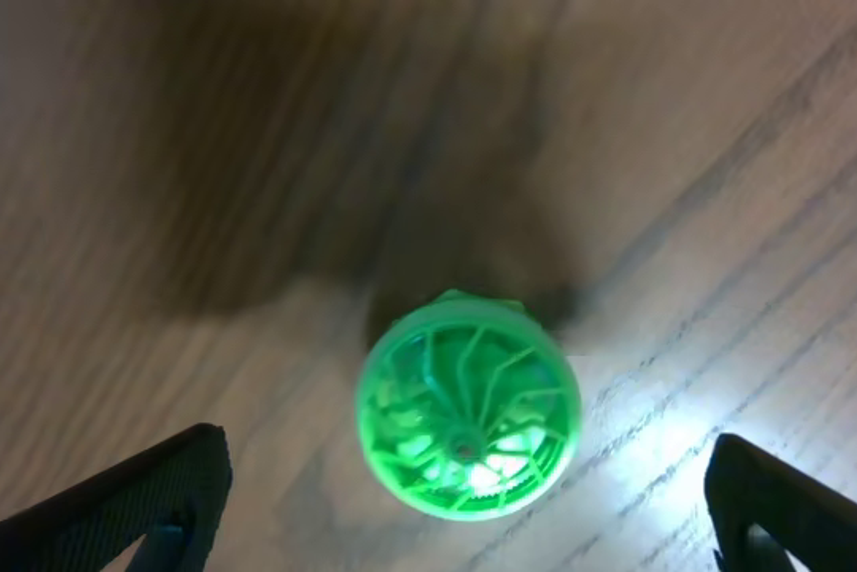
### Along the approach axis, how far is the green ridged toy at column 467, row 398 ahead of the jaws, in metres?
Measured along the approach axis, the fingertips are short of the green ridged toy at column 467, row 398 by 0.021 metres.

